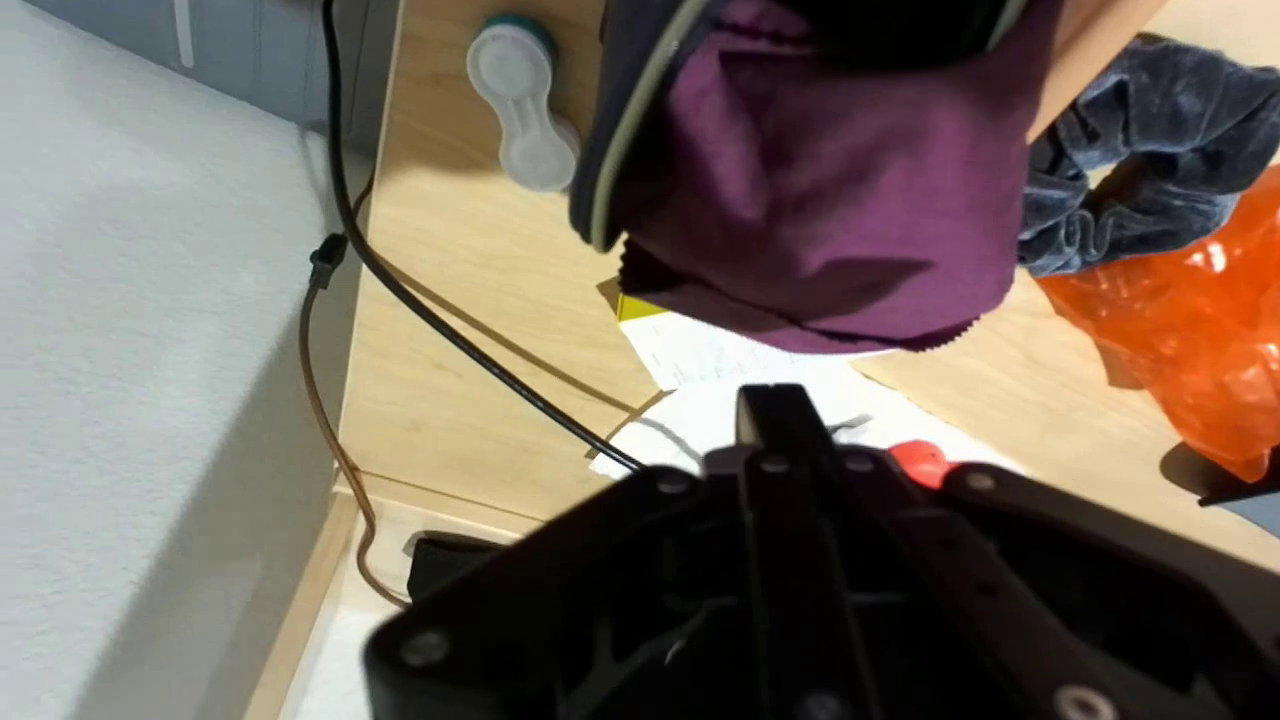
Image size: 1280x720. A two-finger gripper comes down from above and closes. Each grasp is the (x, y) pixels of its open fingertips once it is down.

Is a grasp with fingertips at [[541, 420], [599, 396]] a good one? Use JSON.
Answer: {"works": true}

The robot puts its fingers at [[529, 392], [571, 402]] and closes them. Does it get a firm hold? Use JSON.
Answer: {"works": false, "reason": "finger_hits_object"}

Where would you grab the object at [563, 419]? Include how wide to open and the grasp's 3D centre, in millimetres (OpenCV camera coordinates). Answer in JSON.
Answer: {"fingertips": [[549, 423], [593, 396]], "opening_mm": 42, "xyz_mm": [-43, 28, 426]}

